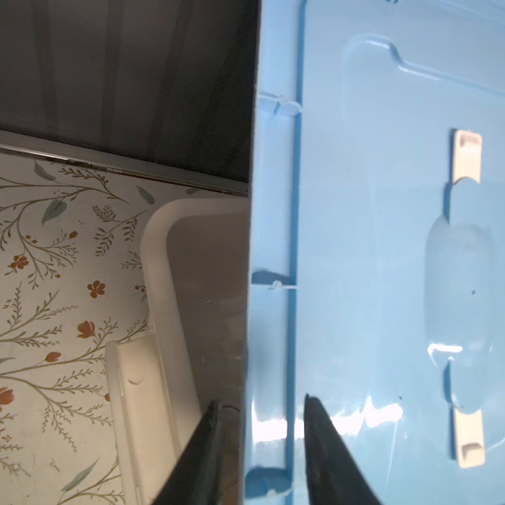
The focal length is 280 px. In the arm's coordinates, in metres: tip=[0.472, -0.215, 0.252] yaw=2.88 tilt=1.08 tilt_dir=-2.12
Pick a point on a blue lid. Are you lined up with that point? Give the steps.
Blue lid: at (435, 295)
Going straight down, the gripper lands at: (242, 419)
Gap right in the picture: about 0.093 m
Gap up in the picture: about 0.052 m
Picture right, in the arm's axes = (cos(yaw), sin(yaw)) = (cos(2.88), sin(2.88)) = (-0.966, 0.259)
Picture up, in the arm's axes = (-sin(yaw), cos(yaw)) = (-0.259, -0.966)
Move = gap right * picture right + gap up * picture up = 0.093 * (-0.966, 0.259) + 0.052 * (-0.259, -0.966) = (-0.103, -0.026) m
Target = tip + move = (0.472, -0.215) + (-0.103, -0.026) = (0.369, -0.241) m
Distance to move = sqrt((-0.103)^2 + (-0.026)^2) = 0.106 m
Lined up (within 0.02 m)? 0.106 >= 0.02, so no
